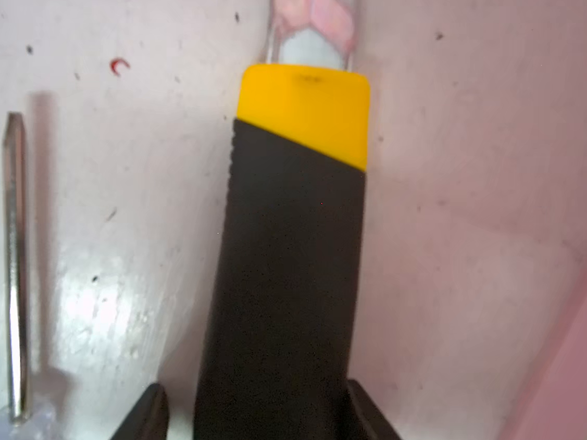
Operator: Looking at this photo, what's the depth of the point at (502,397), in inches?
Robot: Its depth is about 4 in.
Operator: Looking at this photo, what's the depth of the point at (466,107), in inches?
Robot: Its depth is about 4 in.
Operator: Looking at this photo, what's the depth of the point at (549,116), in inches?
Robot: Its depth is about 4 in.
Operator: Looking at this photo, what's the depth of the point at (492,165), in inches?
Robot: Its depth is about 4 in.
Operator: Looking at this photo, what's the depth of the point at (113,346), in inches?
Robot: Its depth is about 4 in.
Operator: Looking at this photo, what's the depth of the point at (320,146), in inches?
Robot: Its depth is about 3 in.
